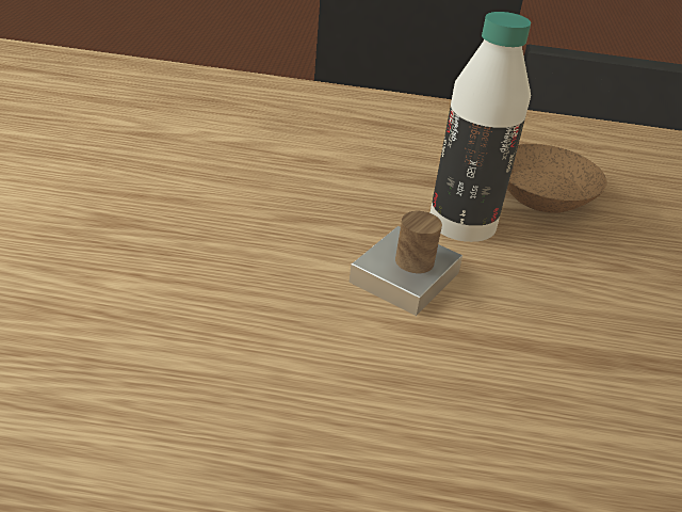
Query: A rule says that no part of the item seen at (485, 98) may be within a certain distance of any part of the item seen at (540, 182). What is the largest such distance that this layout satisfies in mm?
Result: 19
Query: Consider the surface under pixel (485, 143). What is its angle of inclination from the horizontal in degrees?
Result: 90
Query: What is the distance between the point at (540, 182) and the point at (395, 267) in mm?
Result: 200
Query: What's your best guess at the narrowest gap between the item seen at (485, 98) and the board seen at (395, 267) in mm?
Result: 35
